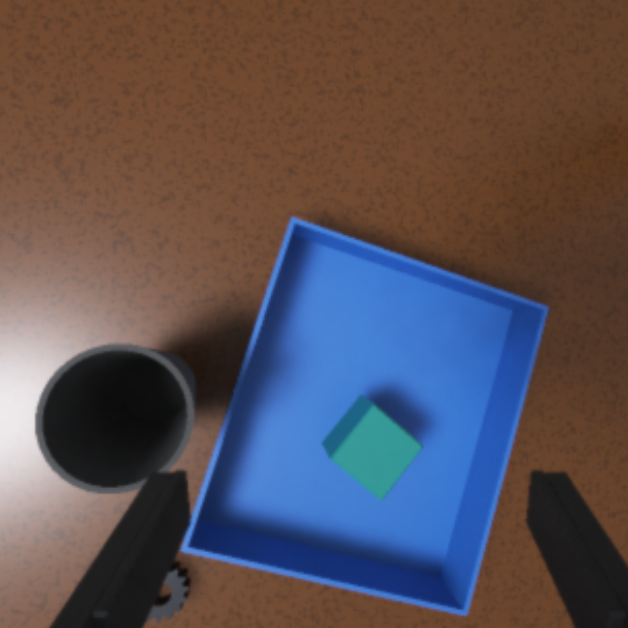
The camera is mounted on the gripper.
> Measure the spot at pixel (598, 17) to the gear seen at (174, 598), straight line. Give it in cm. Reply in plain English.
Roughly 52.5 centimetres in a straight line.
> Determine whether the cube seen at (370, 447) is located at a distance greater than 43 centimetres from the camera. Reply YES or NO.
NO
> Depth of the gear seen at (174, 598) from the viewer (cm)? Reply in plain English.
The camera is 33.7 centimetres from the gear seen at (174, 598).
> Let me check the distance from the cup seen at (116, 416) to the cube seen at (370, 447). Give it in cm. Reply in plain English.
Looks like 15.4 centimetres.
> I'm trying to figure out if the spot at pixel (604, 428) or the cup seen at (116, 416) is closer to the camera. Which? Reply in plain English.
The cup seen at (116, 416) is closer to the camera.
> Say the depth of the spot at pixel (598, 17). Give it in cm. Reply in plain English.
About 38.6 centimetres.
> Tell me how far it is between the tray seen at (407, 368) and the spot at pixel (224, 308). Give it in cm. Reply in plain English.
Approximately 13.5 centimetres.
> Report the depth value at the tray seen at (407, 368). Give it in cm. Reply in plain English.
About 36.3 centimetres from the camera.
